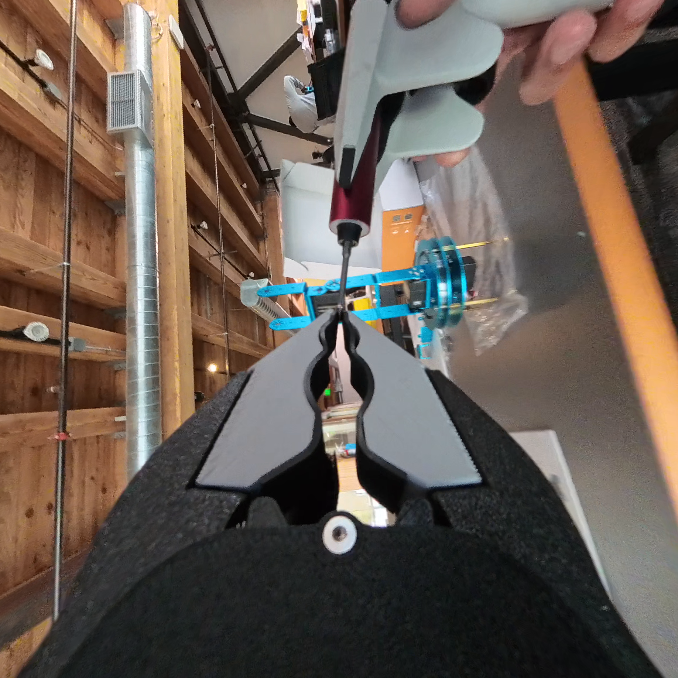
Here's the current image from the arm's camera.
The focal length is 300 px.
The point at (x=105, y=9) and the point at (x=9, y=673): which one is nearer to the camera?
Should be the point at (x=9, y=673).
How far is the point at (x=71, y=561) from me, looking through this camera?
I'd say 2.30 m.
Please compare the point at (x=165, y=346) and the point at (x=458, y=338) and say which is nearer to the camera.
The point at (x=458, y=338).
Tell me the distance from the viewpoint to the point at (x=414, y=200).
The point at (x=414, y=200) sits about 0.62 m away.
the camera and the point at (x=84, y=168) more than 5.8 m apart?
No.
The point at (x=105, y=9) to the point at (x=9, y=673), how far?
Roughly 6.31 m.
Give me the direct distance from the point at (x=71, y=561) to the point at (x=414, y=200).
Straight line: 3.40 m.
